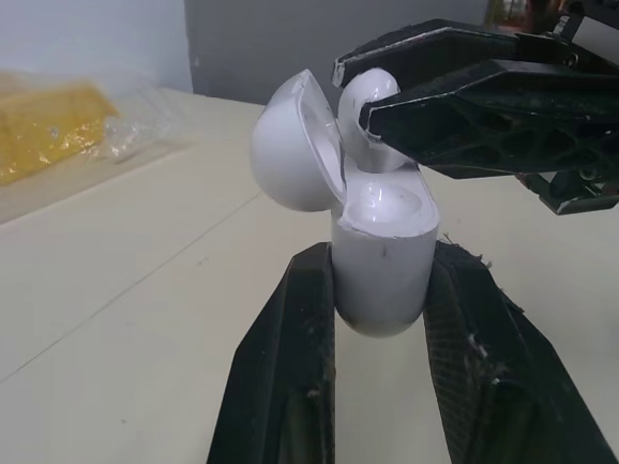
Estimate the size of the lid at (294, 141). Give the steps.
Real size ≈ 2.5 cm
Edges: (286, 82), (304, 210)
Apparent size = √((304 - 286)² + (210 - 82)²) = 129 px
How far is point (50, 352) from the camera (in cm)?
22.6
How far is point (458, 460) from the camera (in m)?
0.069
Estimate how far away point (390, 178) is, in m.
0.084
